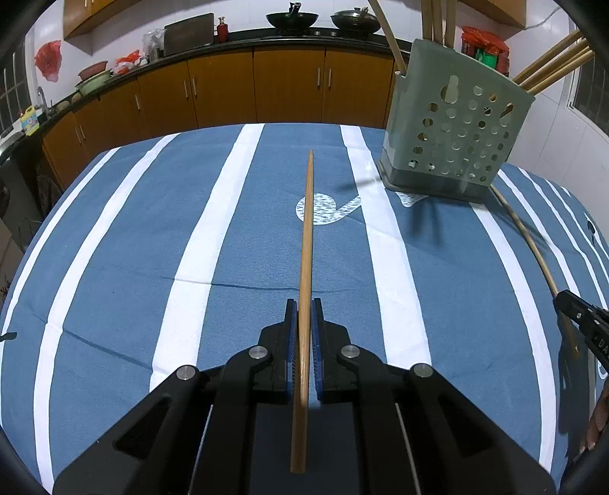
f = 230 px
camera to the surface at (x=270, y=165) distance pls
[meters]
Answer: 0.224 m
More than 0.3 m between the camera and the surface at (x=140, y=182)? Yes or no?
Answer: No
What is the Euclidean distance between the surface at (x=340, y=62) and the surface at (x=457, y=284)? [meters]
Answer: 1.282 m
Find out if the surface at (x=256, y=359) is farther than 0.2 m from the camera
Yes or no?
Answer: No
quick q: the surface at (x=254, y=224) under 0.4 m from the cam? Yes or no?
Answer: Yes
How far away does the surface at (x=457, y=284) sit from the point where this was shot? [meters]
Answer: 0.143 m
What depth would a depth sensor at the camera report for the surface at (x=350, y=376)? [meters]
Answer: 0.068 m
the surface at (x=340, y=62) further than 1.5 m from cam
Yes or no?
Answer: No
